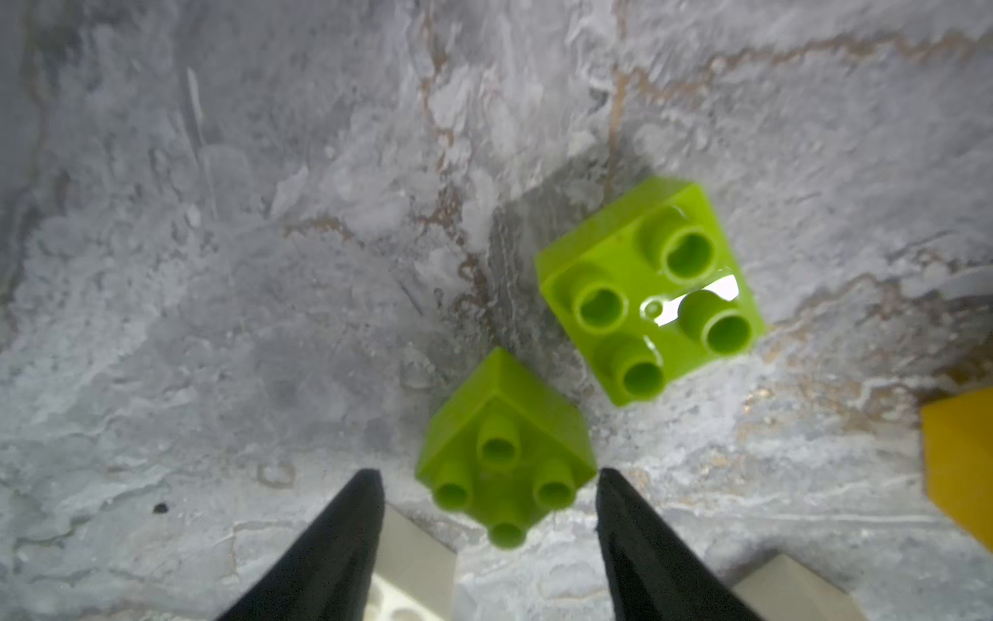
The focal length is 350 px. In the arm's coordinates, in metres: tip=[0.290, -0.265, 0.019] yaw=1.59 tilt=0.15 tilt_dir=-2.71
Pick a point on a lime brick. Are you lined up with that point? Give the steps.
Lime brick: pixel (650, 291)
Going straight down, the gripper lands at: (491, 496)
Gap right in the image ≈ 0.030 m
Gap up in the image ≈ 0.058 m
Image right, in the arm's axes = (cos(yaw), sin(yaw)) = (cos(1.59), sin(1.59)) = (-0.019, 1.000)
Image up, in the arm's axes = (-sin(yaw), cos(yaw)) = (-1.000, -0.019)
Move = gap right × image right + gap up × image up = 0.030 × (-0.019, 1.000) + 0.058 × (-1.000, -0.019) = (-0.059, 0.029) m
Target = tip + move = (0.290, -0.265) + (-0.059, 0.029) = (0.231, -0.236) m
Length of the move = √((-0.059)² + 0.029²) = 0.066 m
Lined up (within 0.02 m)? 0.066 ≥ 0.02, so no
